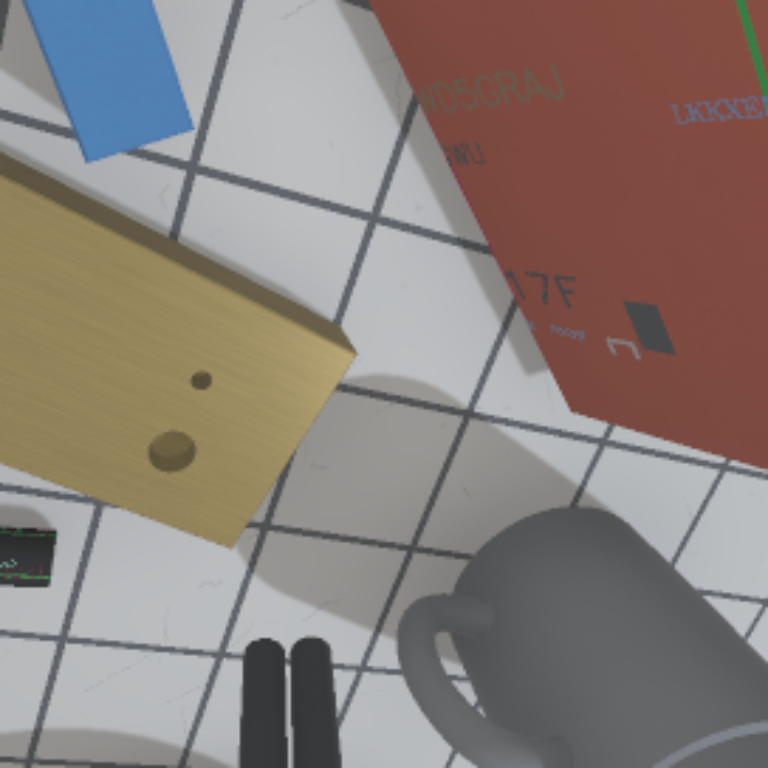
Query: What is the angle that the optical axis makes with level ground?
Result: Approx. 58°
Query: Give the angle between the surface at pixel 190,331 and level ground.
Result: Approx. 0°
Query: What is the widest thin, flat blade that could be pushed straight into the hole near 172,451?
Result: Approx. 1.1 centimetres
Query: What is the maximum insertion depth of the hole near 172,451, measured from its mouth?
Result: Approx. 0.7 centimetres
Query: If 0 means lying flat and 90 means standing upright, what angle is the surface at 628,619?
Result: Approx. 89°
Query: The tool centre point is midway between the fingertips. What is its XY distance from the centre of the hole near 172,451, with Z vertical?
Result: Approx. 1.6 centimetres
